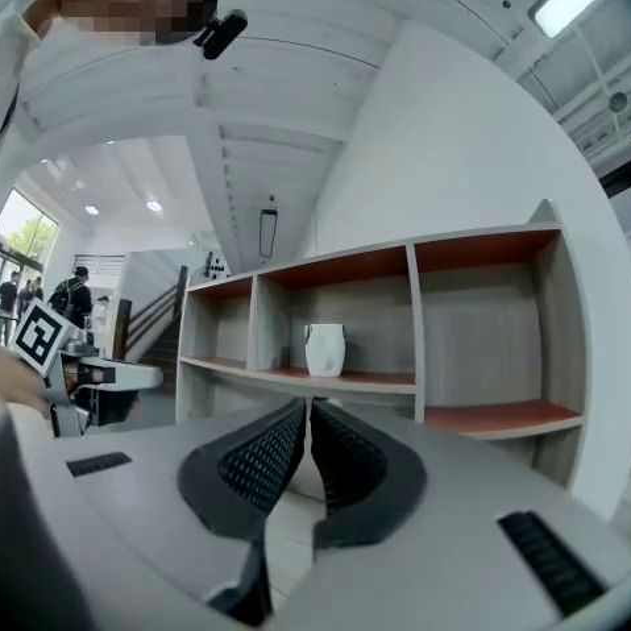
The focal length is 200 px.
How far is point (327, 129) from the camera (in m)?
1.304
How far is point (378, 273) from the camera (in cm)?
40.4
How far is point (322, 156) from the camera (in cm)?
175.7
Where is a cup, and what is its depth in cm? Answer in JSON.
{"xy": [323, 348], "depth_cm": 34.2}
